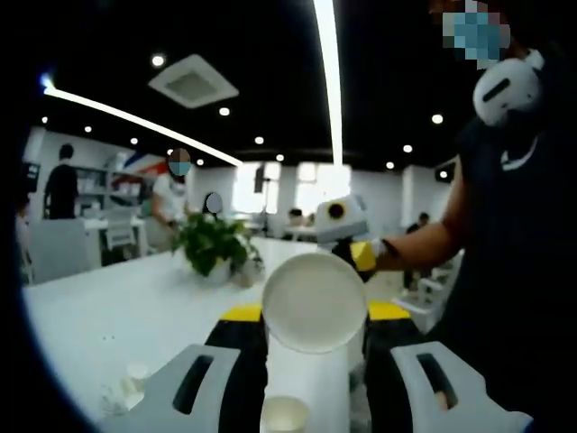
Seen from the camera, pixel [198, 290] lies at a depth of 67 centimetres.
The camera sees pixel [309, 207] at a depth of 577 centimetres.
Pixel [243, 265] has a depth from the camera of 79 centimetres.
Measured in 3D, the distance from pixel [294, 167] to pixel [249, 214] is 203 centimetres.
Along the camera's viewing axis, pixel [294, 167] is 587 centimetres out.
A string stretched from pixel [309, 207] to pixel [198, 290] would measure 517 centimetres.
